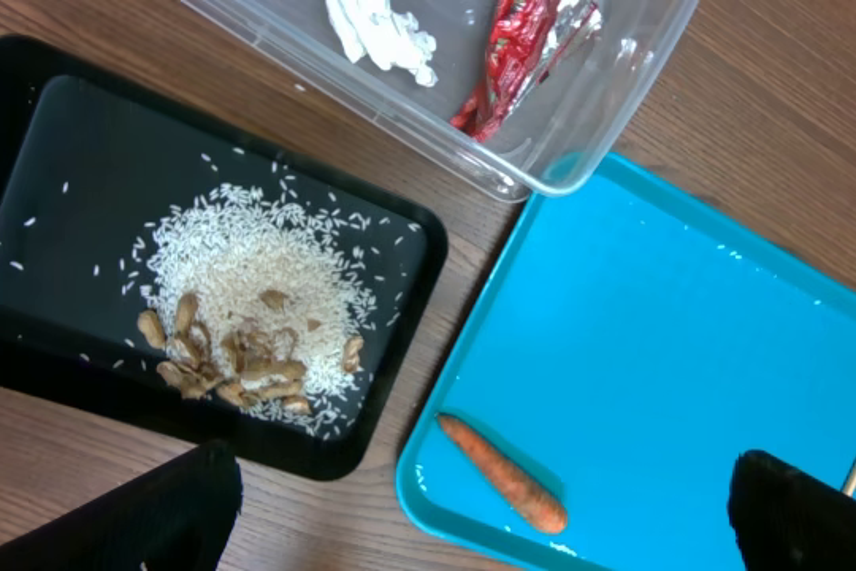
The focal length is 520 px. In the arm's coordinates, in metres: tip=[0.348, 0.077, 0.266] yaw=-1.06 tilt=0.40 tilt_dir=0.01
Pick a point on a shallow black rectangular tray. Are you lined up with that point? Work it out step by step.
Shallow black rectangular tray: at (78, 129)
Spot straight below the gripper: (408, 293)
Offset right in the image ≈ -0.199 m
Offset up in the image ≈ 0.105 m
Image right, in the arm's axes = (cos(yaw), sin(yaw)) = (cos(-1.06), sin(-1.06)) = (0.489, -0.872)
Image up, in the arm's axes = (-sin(yaw), cos(yaw)) = (0.872, 0.489)
Move = offset right × image right + offset up × image up = -0.199 × (0.489, -0.872) + 0.105 × (0.872, 0.489) = (-0.006, 0.225) m
Goal = tip + move = (0.348, 0.077) + (-0.006, 0.225) = (0.342, 0.302) m
Distance to move = √((-0.006)² + 0.225²) = 0.225 m
Lined up (within 0.02 m)? 0.225 ≥ 0.02, so no
